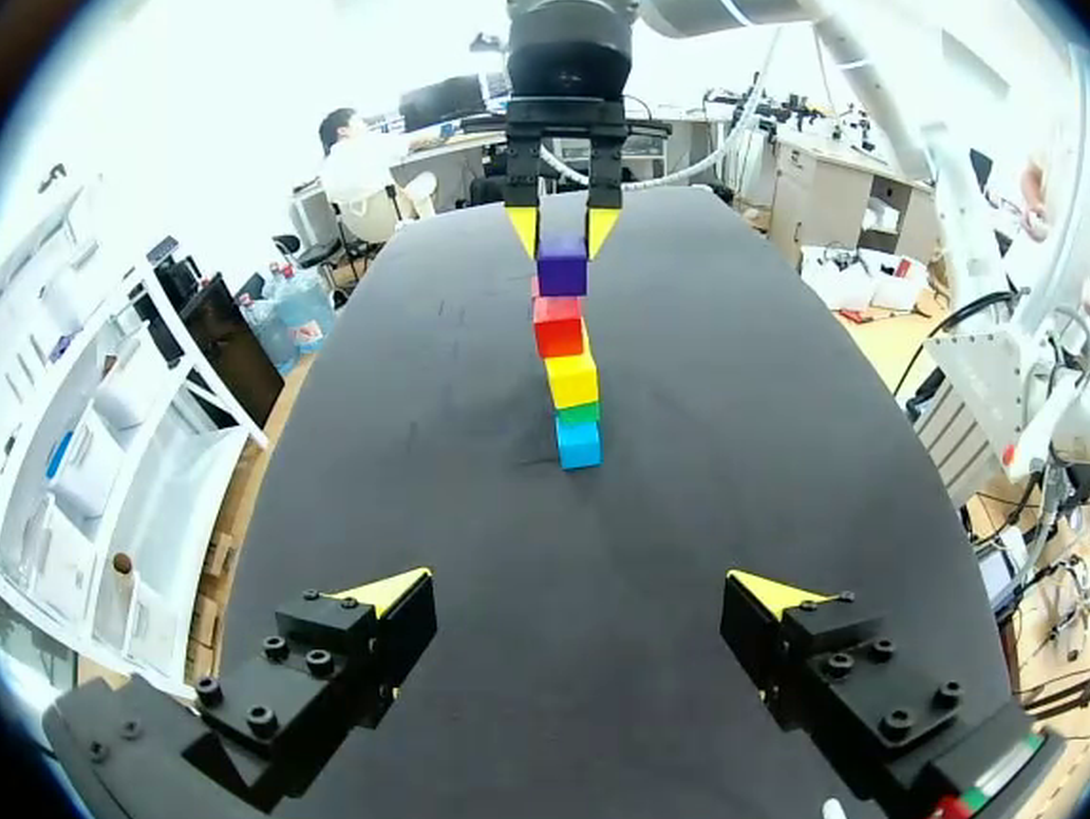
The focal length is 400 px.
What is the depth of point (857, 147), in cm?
170.9
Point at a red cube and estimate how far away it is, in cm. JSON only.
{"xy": [555, 316], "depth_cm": 24.4}
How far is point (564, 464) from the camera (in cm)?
30.9
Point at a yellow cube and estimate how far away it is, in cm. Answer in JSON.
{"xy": [572, 373], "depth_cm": 25.4}
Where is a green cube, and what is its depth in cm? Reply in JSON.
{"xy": [582, 413], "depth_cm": 28.4}
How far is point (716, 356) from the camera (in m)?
0.385
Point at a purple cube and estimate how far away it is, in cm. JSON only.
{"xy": [561, 251], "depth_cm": 22.9}
